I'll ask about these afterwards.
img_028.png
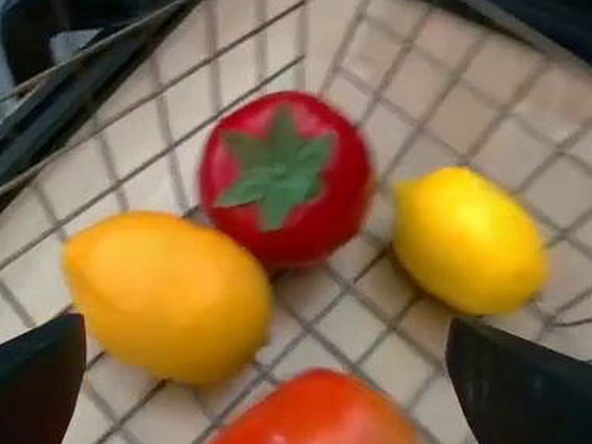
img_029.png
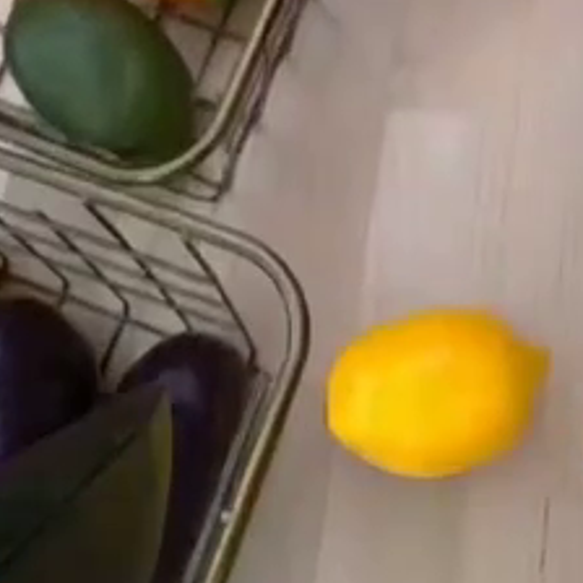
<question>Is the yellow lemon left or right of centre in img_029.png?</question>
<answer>Right.</answer>
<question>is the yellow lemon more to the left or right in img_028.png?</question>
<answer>Left.</answer>
